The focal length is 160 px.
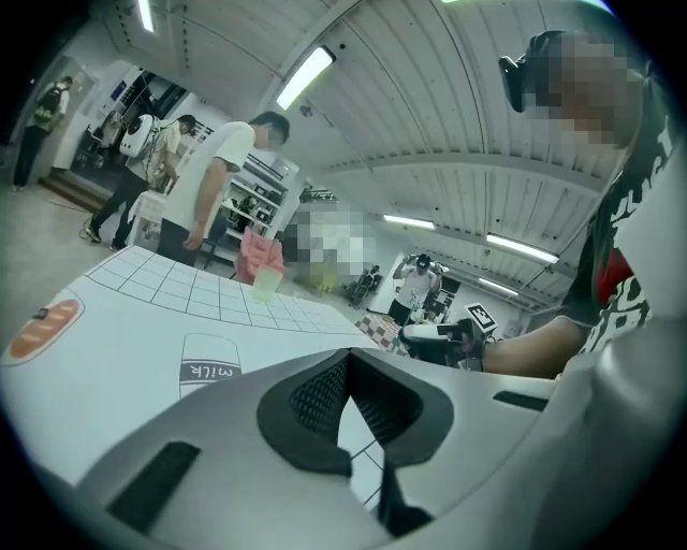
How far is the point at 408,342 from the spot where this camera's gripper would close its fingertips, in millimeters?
198

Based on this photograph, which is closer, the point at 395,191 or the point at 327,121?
the point at 327,121

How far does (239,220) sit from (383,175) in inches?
146.56

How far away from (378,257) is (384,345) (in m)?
3.522

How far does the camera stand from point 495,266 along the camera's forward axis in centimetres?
354.4

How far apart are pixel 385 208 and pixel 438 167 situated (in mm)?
2392

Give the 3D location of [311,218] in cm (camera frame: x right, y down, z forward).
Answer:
(-99.1, -159.1, 456.8)

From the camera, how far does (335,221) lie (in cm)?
459.5

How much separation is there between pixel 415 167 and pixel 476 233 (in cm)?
208.5

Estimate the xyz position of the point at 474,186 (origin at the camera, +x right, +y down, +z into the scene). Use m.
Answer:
(1.890, -1.268, 1.840)

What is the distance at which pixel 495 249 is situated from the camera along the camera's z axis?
267.4 centimetres

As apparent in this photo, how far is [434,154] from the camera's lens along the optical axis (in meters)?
1.740

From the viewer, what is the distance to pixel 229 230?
2490mm

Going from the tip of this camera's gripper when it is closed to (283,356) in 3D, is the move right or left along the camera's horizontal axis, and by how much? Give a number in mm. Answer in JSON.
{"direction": "left", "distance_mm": 130}

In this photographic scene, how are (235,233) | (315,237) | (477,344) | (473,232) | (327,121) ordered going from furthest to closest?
1. (315,237)
2. (473,232)
3. (235,233)
4. (327,121)
5. (477,344)

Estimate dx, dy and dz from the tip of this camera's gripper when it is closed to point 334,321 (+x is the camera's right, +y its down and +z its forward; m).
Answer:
(-0.052, 0.136, 0.504)

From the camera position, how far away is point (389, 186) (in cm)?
309.5

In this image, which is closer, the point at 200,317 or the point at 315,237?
the point at 200,317

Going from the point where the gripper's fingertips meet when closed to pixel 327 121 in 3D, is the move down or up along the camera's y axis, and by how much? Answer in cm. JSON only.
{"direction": "up", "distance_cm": 213.8}

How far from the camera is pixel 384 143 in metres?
2.037

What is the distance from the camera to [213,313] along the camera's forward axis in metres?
0.280

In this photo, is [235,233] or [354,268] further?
[354,268]

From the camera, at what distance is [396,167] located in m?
2.200

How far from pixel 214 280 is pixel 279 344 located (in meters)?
0.285

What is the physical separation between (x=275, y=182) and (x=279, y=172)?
635.4 cm

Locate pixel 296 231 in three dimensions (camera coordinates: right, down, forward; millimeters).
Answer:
(-1444, -1224, 4610)

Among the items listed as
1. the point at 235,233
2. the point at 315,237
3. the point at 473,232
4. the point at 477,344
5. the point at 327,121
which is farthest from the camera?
the point at 315,237
